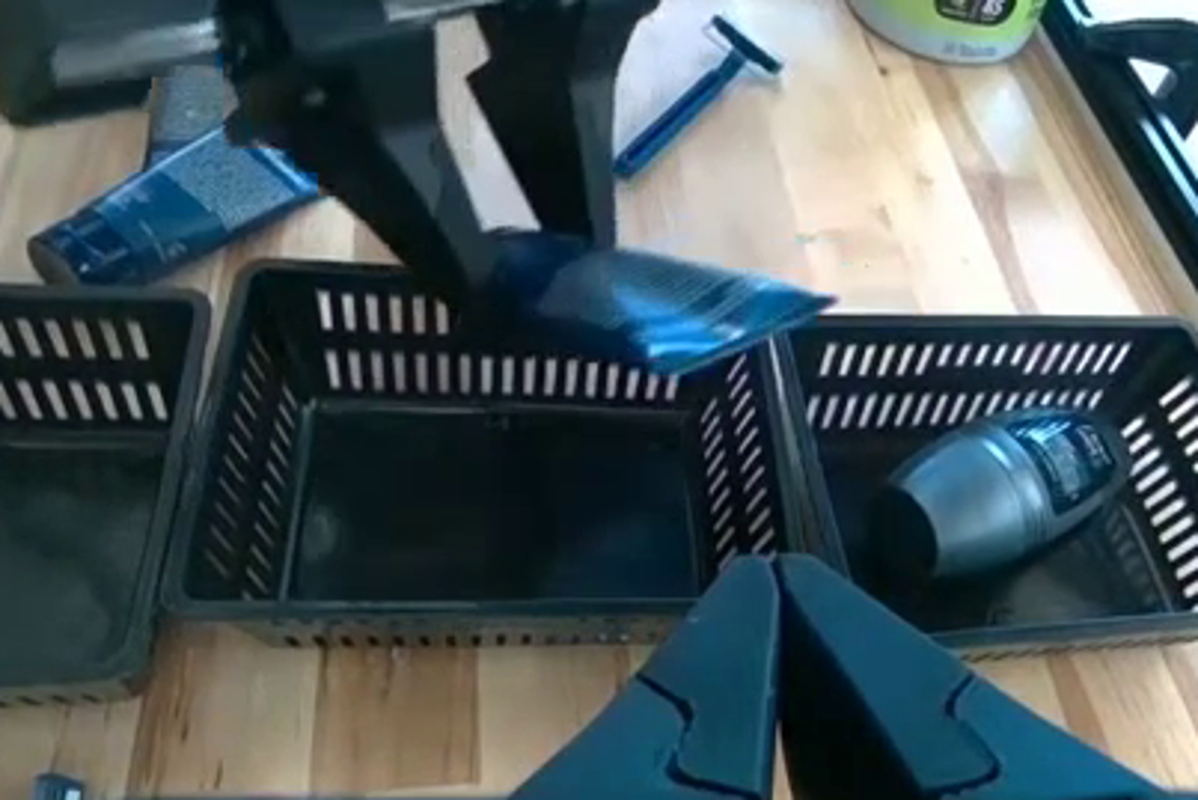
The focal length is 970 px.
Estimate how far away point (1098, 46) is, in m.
0.50
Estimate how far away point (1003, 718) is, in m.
0.07
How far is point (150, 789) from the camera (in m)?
0.24
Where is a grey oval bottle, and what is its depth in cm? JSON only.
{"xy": [1000, 492], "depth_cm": 28.9}
